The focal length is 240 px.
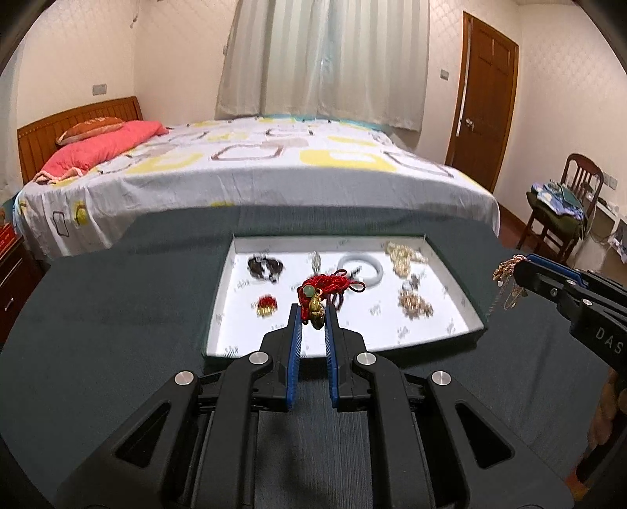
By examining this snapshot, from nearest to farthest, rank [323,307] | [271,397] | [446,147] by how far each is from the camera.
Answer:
[271,397]
[323,307]
[446,147]

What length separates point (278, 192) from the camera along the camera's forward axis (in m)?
0.56

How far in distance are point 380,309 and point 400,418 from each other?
25.9 cm

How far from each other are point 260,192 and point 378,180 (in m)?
0.29

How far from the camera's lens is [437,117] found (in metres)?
1.71

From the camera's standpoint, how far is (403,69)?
4.634 feet

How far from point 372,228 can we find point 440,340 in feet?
1.01

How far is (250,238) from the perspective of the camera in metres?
0.36

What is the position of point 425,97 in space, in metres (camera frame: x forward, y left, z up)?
(1.564, -0.938, 1.307)

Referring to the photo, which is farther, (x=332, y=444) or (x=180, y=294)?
(x=180, y=294)

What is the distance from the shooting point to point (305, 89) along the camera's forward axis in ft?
4.95

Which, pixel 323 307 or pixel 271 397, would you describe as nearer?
pixel 271 397

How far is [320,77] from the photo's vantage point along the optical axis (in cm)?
147.6

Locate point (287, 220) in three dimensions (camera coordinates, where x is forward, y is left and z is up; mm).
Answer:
(496, 55, 68)

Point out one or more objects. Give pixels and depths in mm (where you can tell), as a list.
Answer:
- cream pearl strand [404, 257]
- bed [255, 165]: 562 mm
- small red-gold ornament [267, 305]: 287 mm
- pale jade bangle [363, 268]
- wooden door [486, 114]: 1589 mm
- red knotted charm [321, 292]: 126 mm

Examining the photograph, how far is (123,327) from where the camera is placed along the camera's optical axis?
0.753ft

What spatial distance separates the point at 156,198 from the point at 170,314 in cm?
43.1

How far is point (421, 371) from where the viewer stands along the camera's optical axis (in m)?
0.23
